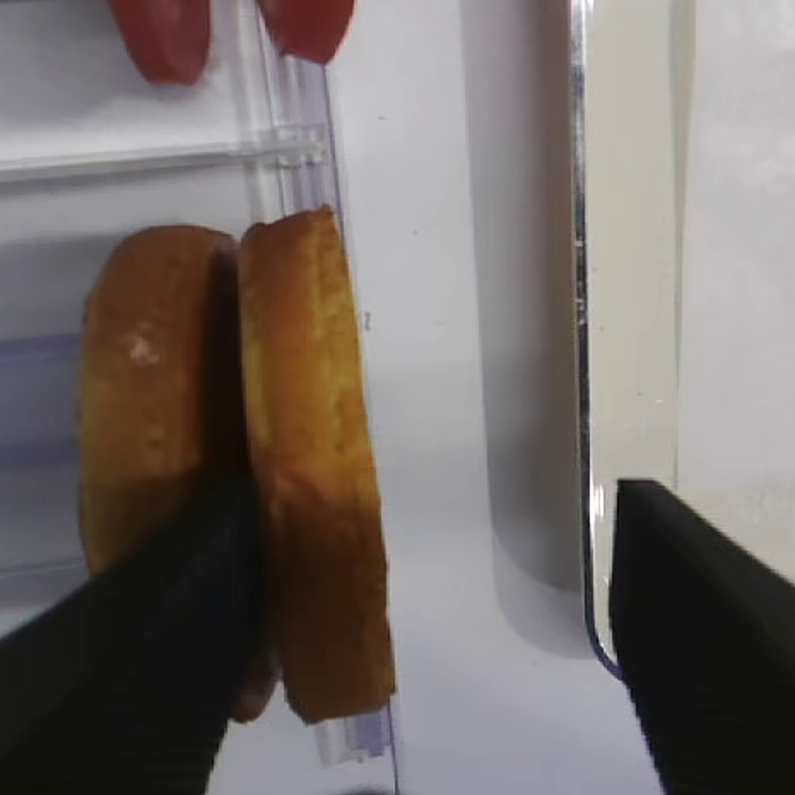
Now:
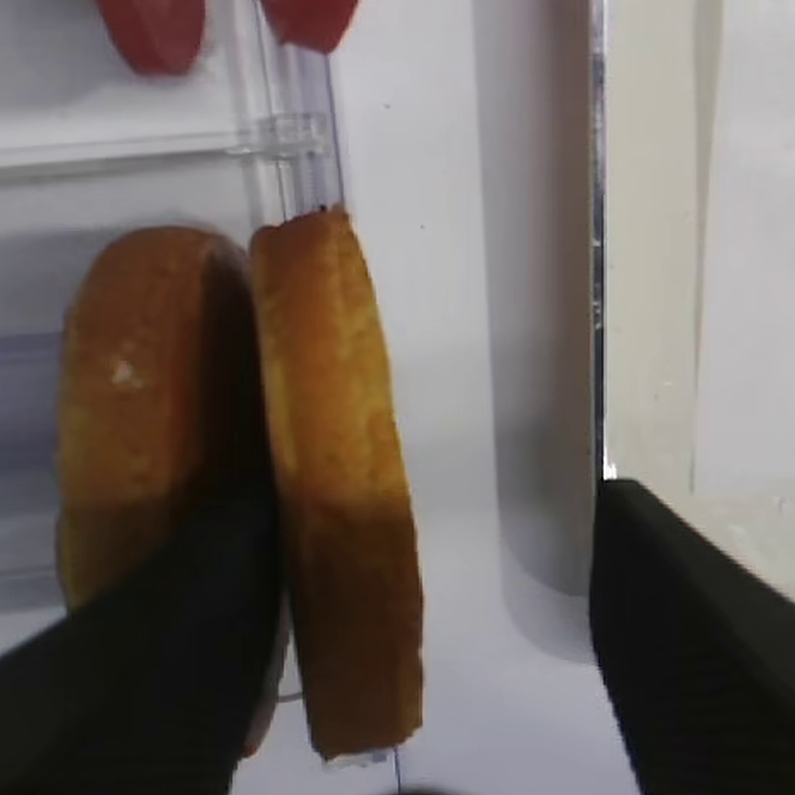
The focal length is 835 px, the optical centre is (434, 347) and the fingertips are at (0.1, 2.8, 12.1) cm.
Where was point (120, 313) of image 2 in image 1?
[137, 297]
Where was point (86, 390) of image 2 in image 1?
[106, 365]
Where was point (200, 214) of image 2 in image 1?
[204, 219]
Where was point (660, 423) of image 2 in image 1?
[644, 420]
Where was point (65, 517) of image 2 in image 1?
[84, 482]
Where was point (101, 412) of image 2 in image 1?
[121, 384]
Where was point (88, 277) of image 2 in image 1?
[106, 266]
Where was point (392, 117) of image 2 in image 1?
[388, 129]
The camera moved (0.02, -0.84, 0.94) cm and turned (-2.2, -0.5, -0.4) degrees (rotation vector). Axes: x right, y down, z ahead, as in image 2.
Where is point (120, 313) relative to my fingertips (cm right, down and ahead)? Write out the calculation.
In image 1: (137, 297)
Lens distortion: small
Corrected for the turn = (137, 297) rotated by (2.2, 0.5, 0.4) degrees = (145, 263)
Disparity in y = 263 - 313 = -50 px
Pixels from centre = 263 - 347 = -84 px
Depth = (focal length * move down - pixels from centre * move ahead) / disparity = (835 * (-0.84) - (-84) * 0.94) / (-50) = (-701.4 - (-78.96)) / (-50) = -622.44 / (-50) = 12.4 cm
Right of the camera = (x - centre x) * depth / focal length = (120 - 434) * 12.4 / 835 = -4.7 cm
Down from the camera = (y - centre y) * depth / focal length = (313 - 347) * 12.4 / 835 = -0.5 cm
From the fingertips = (right, down, depth) - fingertips = (-4.7, -0.5, 12.4) - (0.1, 2.8, 12.1) = (-4.8, -3.3, 0.3) cm
Between the fingers? no
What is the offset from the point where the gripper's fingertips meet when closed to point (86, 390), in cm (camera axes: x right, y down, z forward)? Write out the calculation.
In image 1: (106, 365)
Lens distortion: small
Corrected for the turn = (106, 365) rotated by (2.2, 0.5, 0.4) degrees = (114, 331)
Disparity in y = 331 - 390 = -59 px
Pixels from centre = 331 - 347 = -16 px
Depth = (focal length * move down - pixels from centre * move ahead) / disparity = (835 * (-0.84) - (-16) * 0.94) / (-59) = (-701.4 - (-15.04)) / (-59) = -686.36 / (-59) = 11.6 cm
Right of the camera = (x - centre x) * depth / focal length = (86 - 434) * 11.6 / 835 = -4.8 cm
Down from the camera = (y - centre y) * depth / focal length = (390 - 347) * 11.6 / 835 = 0.6 cm
From the fingertips = (right, down, depth) - fingertips = (-4.8, 0.6, 11.6) - (0.1, 2.8, 12.1) = (-4.9, -2.2, -0.5) cm
Between the fingers? no
